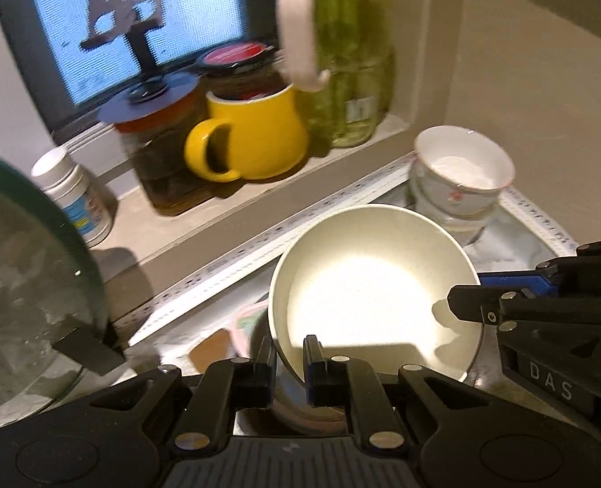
Checking: how far is the small white bottle near [72, 195] from my camera right now in mm? Roughly is fine. Leave out the unit.
227
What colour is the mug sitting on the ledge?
The mug is yellow.
What is the depth value of the yellow mug near [254, 144] in mm? Roughly is fine. Leave out the unit.
268
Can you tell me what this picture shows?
A black robotic gripper is in front of a sink area with bowls in it, while jars, a mug and bottles stand on a ledge by a window.
Does the spot near [245, 328] fall at a range of less than 110 mm from the camera? Return a boolean.
false
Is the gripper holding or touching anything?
Yes, it appears to be holding a white bowl.
